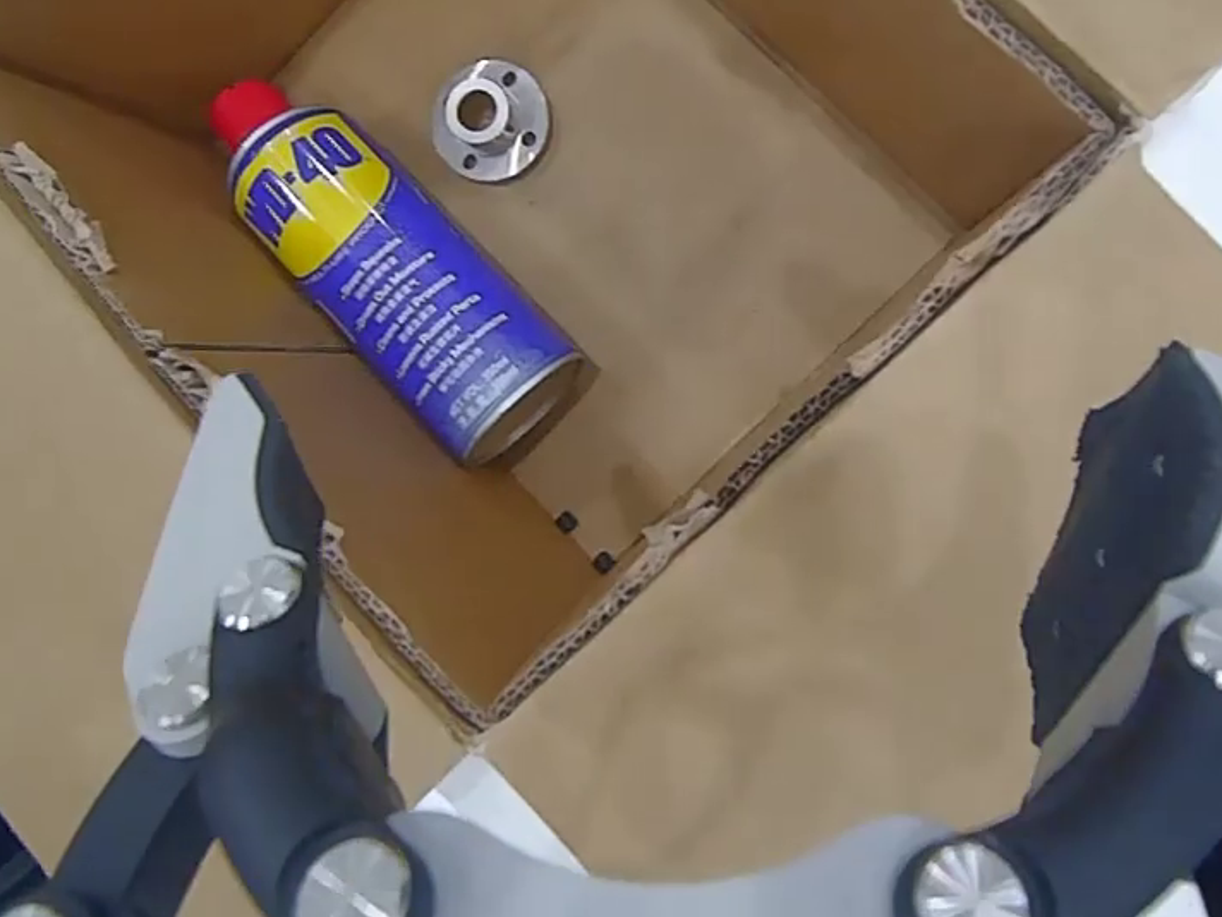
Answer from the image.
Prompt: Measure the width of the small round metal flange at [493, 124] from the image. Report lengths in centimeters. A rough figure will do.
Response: 6

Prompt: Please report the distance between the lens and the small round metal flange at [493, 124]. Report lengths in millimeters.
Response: 381

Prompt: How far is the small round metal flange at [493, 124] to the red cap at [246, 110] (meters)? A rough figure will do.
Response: 0.10

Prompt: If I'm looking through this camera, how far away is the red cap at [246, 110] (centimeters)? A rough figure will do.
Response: 35

